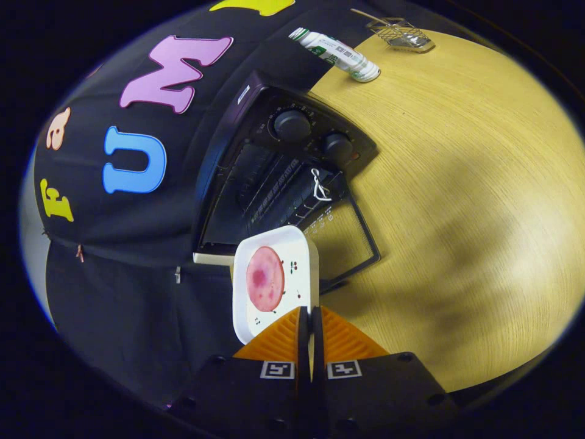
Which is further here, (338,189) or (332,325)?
(338,189)

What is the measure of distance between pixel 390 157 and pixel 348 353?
0.883 feet

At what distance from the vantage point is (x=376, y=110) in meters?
0.268

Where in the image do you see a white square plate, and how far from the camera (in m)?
(296, 244), 0.180 m

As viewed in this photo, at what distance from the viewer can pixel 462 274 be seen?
14.4 cm

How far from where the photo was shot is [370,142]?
0.723ft

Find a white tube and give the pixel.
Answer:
(339,55)

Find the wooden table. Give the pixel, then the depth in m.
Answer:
(467,213), 0.151 m

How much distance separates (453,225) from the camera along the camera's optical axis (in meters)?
0.163

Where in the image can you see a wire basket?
[403,33]

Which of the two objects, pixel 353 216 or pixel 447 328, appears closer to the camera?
pixel 447 328

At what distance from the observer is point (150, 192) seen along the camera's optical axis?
67.7 cm

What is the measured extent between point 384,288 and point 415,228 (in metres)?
0.098

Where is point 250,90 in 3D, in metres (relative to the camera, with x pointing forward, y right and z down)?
(0.165, -0.048, -0.156)

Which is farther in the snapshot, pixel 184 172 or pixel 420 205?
pixel 184 172

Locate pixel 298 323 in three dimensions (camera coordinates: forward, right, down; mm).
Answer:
(113, 3, 77)

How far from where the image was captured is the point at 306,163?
0.229m

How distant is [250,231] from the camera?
16.39 inches

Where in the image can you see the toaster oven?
[284,164]

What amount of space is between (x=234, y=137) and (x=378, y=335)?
12.87 inches

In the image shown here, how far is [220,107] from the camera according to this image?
20.79 inches

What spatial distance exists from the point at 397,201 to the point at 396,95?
0.698ft
